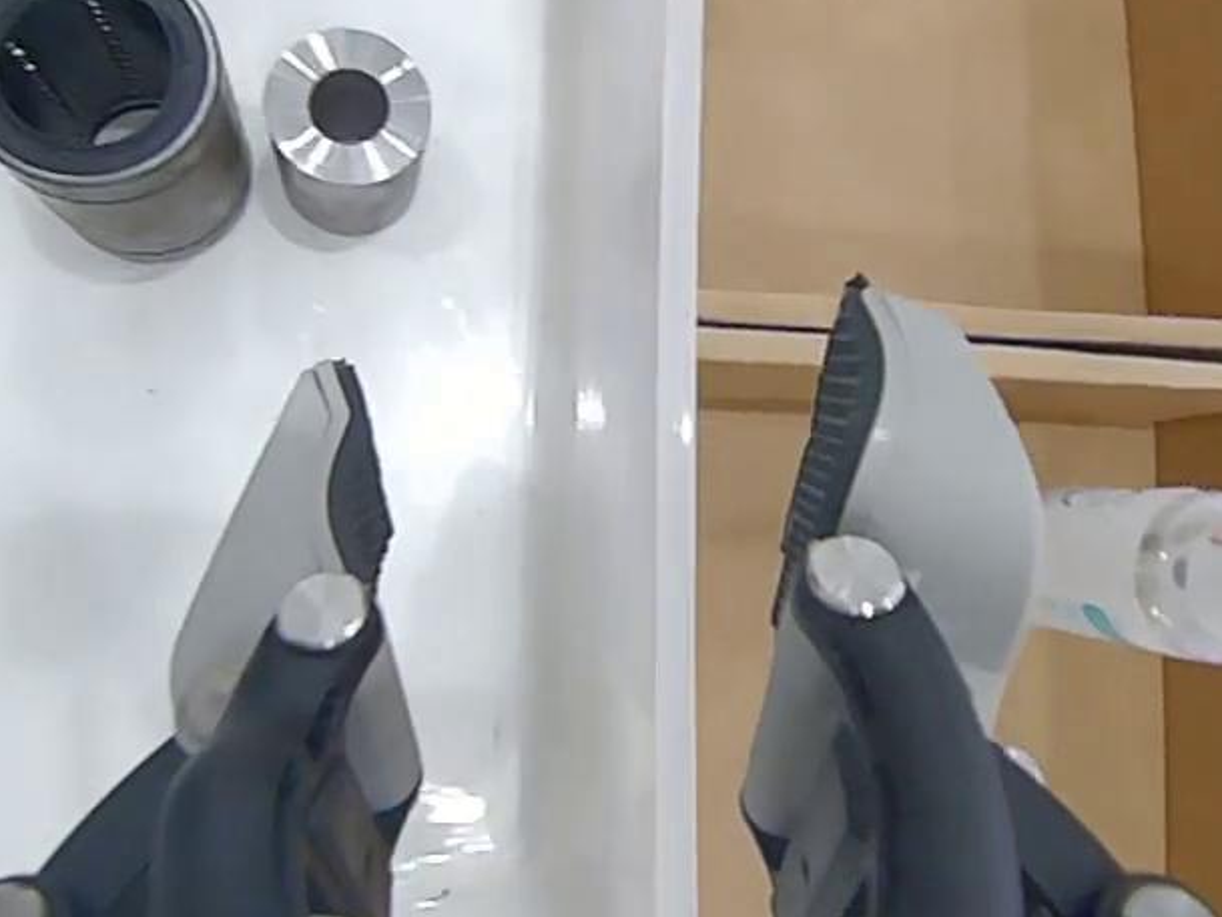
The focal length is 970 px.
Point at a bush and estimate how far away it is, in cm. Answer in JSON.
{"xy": [352, 125], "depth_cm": 22.8}
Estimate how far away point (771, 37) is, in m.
0.308
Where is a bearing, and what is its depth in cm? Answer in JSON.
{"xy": [87, 103], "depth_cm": 23.5}
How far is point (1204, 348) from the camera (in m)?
0.263
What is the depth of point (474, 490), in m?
0.271
